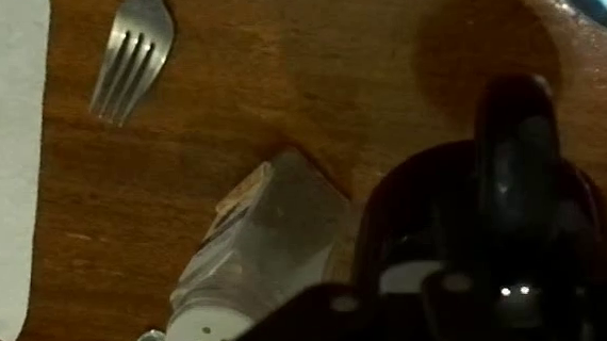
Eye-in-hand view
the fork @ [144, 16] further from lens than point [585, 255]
yes
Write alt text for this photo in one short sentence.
A metal fork and a clear container with a white top lie on a brown wooden surface, with a dark gripper in the foreground.
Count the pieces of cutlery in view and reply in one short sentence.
There is one piece of cutlery in view.
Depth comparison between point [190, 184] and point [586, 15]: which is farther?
point [190, 184]
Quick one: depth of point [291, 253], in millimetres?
292 millimetres
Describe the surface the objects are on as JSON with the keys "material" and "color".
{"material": "wood", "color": "brown"}
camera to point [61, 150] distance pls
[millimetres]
370 millimetres
